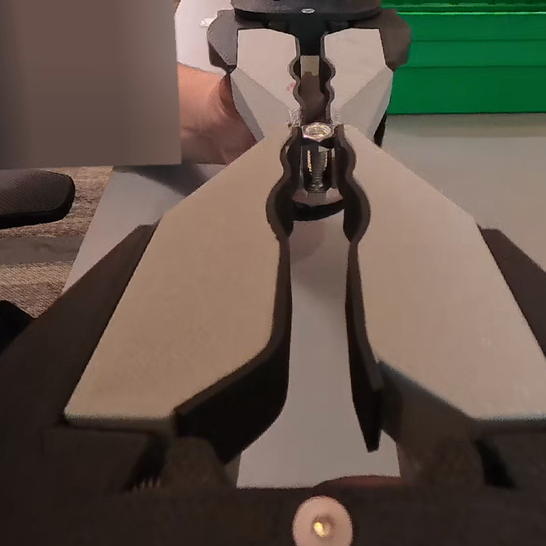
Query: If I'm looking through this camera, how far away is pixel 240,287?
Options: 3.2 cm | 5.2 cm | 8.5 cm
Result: 8.5 cm
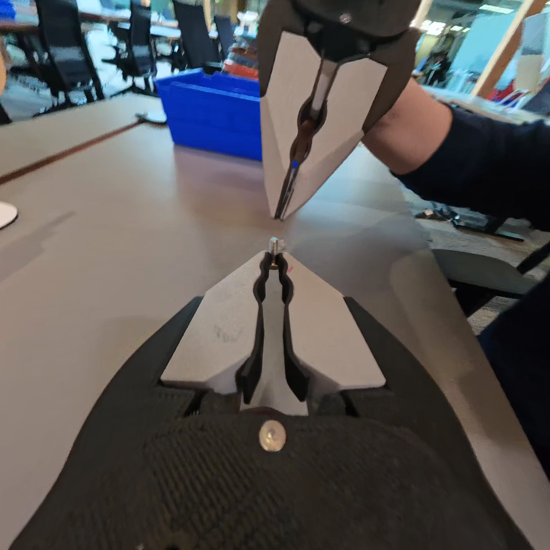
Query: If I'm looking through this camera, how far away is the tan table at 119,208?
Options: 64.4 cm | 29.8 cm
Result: 29.8 cm
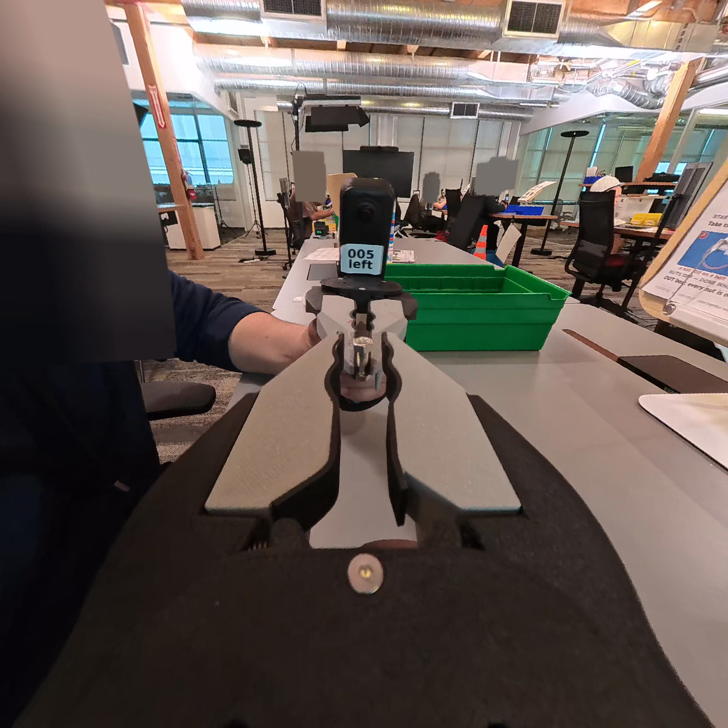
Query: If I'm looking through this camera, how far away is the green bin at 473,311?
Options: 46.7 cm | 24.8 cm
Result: 46.7 cm
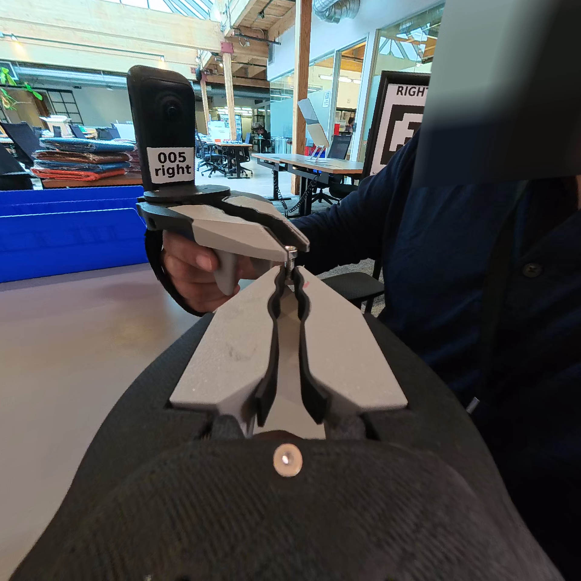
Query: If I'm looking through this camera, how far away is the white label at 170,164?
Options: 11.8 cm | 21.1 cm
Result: 21.1 cm
